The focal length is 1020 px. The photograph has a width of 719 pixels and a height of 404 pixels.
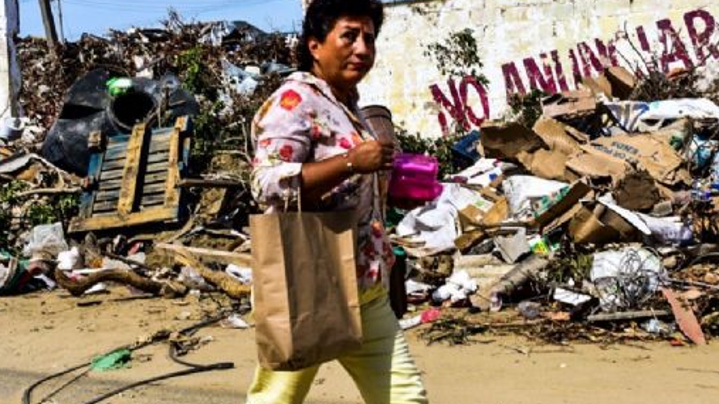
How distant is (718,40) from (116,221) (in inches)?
273

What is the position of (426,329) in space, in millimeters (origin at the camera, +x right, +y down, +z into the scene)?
(438, 834, 6785)

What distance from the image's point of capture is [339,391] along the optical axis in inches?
215

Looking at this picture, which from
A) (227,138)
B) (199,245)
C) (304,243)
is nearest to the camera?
(304,243)

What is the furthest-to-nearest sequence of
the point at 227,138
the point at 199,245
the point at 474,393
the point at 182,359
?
the point at 227,138
the point at 199,245
the point at 182,359
the point at 474,393

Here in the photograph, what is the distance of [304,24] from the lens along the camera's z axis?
10.6 feet

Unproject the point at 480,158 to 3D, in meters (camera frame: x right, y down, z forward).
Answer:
(1.22, -0.45, 10.32)

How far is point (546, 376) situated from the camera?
561 cm

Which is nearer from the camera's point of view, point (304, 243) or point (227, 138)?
point (304, 243)

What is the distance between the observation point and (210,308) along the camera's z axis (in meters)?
7.91

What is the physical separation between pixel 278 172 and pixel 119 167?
8.25m

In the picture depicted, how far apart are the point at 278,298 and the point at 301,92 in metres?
0.62

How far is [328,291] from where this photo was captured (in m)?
2.94

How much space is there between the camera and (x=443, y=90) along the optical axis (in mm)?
13143

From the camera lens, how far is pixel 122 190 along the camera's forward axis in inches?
414

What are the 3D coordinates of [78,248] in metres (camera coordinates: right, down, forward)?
(-2.67, 0.44, 9.81)

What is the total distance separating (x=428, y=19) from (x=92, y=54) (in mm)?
5221

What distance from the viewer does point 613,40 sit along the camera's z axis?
12.2 m

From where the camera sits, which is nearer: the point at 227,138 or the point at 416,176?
the point at 416,176

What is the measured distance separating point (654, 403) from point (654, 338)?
4.25ft

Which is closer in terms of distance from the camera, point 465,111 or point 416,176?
point 416,176

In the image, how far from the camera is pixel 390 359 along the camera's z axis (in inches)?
125

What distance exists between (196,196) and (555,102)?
3.76m
